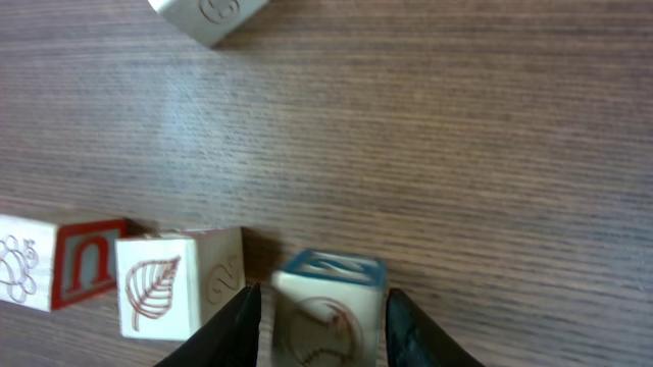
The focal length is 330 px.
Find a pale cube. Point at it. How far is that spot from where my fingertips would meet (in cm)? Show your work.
Where the fingertips would meet: at (322, 304), depth ≈ 9.5 cm
Pale cube: at (330, 284), depth ≈ 8.0 cm
Ahead = object depth − fingertip depth = 8.0 − 9.5 = -1.5 cm
Right of the fingertips ≈ 0.2 cm
Down from the fingertips ≈ -1.0 cm
Total distance = √(ahead² + right² + down²) = √((-1.5)² + 0.2² + (-1.0)²) = 1.8 cm
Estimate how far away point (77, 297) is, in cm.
11.8
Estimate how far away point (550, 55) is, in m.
0.10
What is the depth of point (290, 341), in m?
0.08
